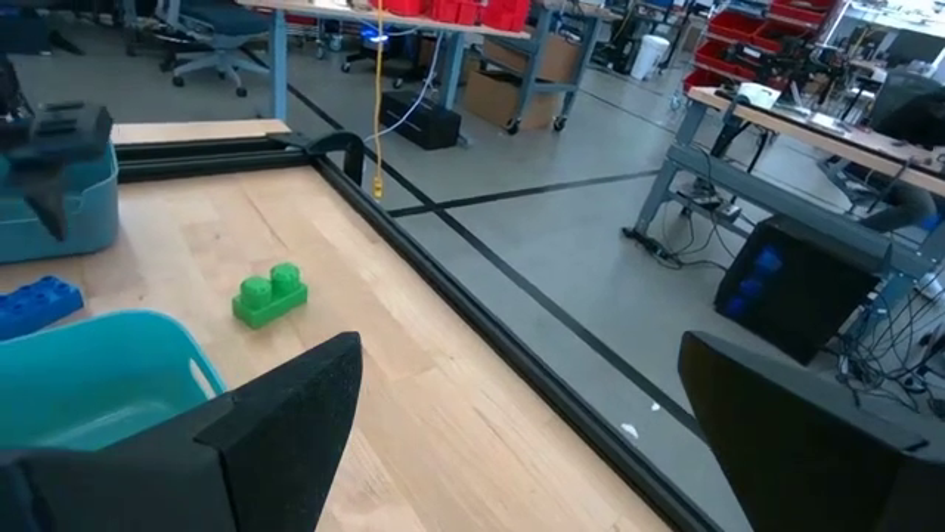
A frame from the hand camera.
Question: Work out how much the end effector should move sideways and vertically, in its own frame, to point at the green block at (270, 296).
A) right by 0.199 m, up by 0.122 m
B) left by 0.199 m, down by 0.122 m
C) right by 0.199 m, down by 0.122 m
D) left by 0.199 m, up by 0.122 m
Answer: B) left by 0.199 m, down by 0.122 m

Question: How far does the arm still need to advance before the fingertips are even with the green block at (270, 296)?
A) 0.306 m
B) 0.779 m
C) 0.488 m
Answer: A) 0.306 m

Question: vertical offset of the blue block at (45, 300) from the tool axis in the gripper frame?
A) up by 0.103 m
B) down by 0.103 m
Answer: B) down by 0.103 m

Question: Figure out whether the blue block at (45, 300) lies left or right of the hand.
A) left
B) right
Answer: A) left

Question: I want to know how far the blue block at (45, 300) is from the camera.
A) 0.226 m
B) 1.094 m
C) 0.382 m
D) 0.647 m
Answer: C) 0.382 m

